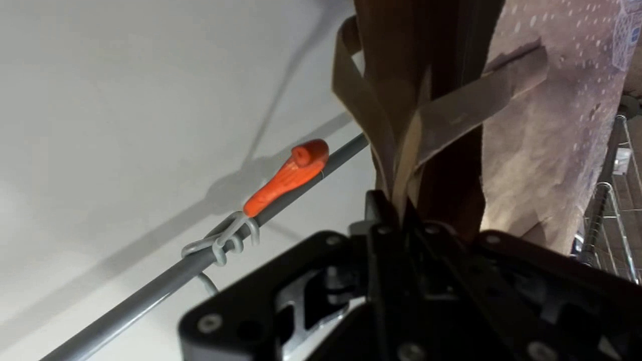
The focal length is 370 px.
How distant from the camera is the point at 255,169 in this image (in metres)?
0.72

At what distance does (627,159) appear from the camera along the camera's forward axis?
3.891 feet

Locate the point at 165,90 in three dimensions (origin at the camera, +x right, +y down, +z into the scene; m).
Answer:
(-0.248, -0.143, 0.579)

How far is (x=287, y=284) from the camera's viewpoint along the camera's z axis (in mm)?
99

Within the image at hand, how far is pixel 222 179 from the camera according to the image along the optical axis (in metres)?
0.66

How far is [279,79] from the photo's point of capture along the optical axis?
75.4 cm

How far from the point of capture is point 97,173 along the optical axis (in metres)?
0.51

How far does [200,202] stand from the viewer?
63.2 centimetres

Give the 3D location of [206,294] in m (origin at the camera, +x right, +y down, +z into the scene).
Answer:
(-0.207, 0.200, 0.649)

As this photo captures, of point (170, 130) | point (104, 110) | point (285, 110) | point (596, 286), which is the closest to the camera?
point (596, 286)

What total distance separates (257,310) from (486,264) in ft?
0.20

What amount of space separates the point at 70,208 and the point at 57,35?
8.89 inches

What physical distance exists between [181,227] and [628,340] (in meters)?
0.60

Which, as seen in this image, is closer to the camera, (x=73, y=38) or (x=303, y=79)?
(x=73, y=38)

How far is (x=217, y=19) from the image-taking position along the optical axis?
25.32 inches

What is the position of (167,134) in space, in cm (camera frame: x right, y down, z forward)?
(-24.7, -7.5, 58.3)

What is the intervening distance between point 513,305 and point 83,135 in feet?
1.84

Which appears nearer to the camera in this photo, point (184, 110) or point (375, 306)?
point (375, 306)

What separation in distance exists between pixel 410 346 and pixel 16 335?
0.57 meters

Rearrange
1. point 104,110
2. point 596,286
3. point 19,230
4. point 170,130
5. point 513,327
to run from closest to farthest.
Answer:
point 513,327
point 596,286
point 19,230
point 104,110
point 170,130

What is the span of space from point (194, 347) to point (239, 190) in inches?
24.65

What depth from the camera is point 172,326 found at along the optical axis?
0.61 m

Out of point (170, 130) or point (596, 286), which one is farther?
point (170, 130)
